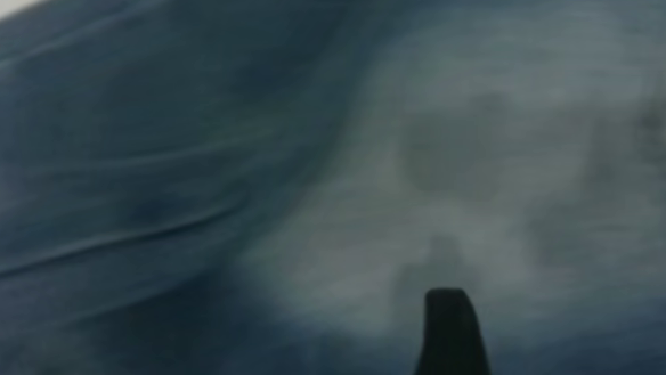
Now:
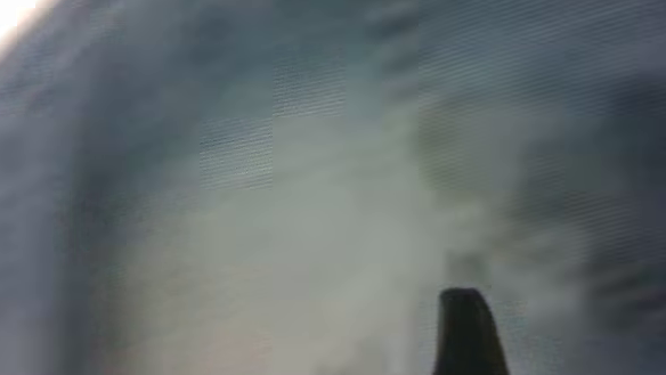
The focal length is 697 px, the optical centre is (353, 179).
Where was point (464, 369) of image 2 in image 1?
on the gripper
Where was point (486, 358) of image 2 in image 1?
on the gripper
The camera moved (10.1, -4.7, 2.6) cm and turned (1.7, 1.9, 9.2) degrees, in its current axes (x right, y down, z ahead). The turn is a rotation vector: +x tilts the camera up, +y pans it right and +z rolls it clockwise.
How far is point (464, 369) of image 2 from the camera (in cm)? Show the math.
In image 1: it moves with the camera, so can't triangulate
Depth by eye ≈ 9.7 cm
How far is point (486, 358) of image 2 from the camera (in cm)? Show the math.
In image 1: it moves with the camera, so can't triangulate
Depth by eye ≈ 10.0 cm
